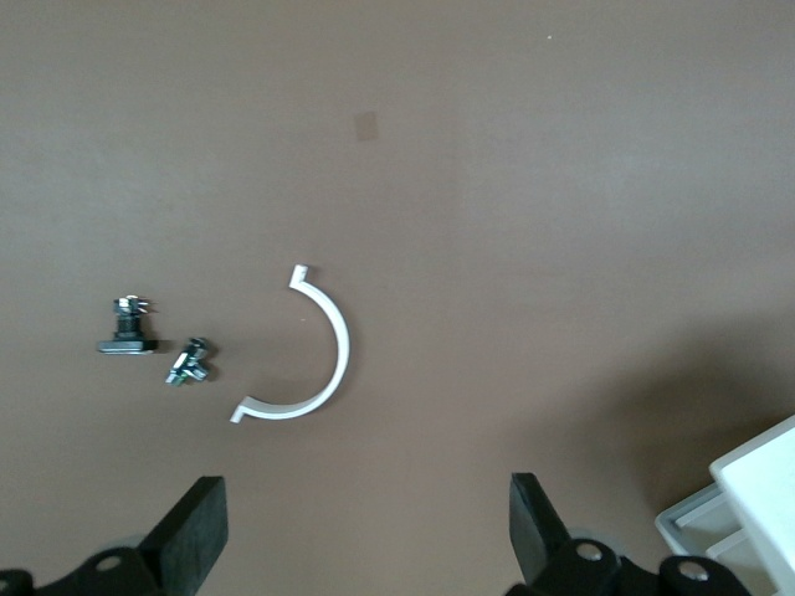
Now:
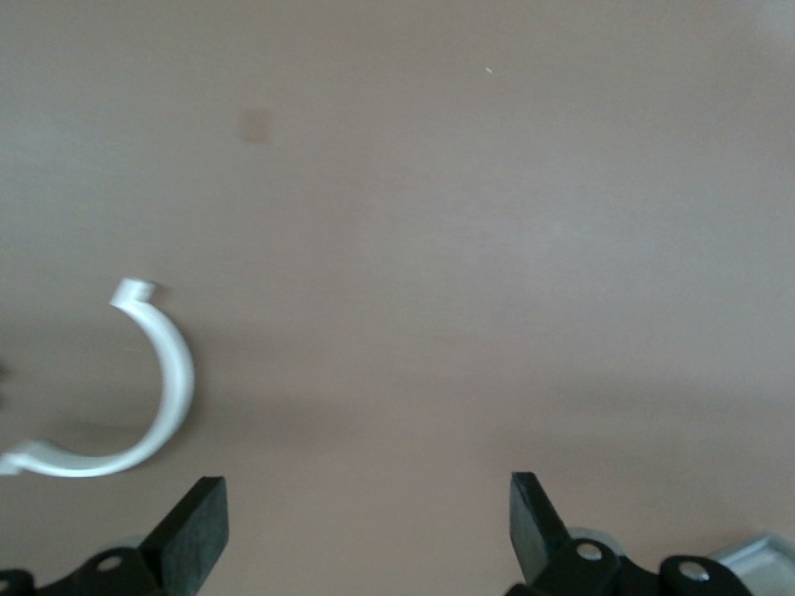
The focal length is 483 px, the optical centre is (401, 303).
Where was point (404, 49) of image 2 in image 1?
[474, 35]
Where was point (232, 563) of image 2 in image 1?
[403, 472]
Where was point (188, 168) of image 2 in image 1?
[320, 171]
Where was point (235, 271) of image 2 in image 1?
[369, 245]
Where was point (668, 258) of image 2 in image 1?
[737, 169]
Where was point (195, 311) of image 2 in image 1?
[344, 282]
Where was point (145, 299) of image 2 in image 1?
[305, 280]
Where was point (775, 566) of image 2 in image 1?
out of view
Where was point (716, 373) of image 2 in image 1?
out of view
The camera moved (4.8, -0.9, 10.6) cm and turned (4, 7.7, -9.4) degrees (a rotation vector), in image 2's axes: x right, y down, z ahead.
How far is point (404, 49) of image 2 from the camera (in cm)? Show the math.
Same point in image 1: (474, 35)
Lens distortion: small
With the camera's turn undone = (474, 35) rotated by (-4, -7.7, 9.4) degrees = (445, 91)
Shift in y = 91 - 49 = 42 px
Pixels from centre = 91 - 303 = -212 px
Depth = (focal length · move down - pixels from centre · move ahead) / shift = (483 · (-0.9) - (-212) · 10.6) / 42 = (-434.7 - (-2247.2)) / 42 = 1812.5 / 42 = 43.2 cm
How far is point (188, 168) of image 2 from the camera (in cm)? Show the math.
Same point in image 1: (320, 171)
Lens distortion: small
With the camera's turn undone = (320, 171) rotated by (-4, -7.7, 9.4) degrees = (274, 186)
Shift in x = 274 - 188 = 86 px
Pixels from centre = 274 - 401 = -127 px
Depth = (focal length · move right - pixels from centre · move ahead) / shift = (483 · 4.8 - (-127) · 10.6) / 86 = (2318.4 - (-1346.2)) / 86 = 3664.6 / 86 = 42.6 cm
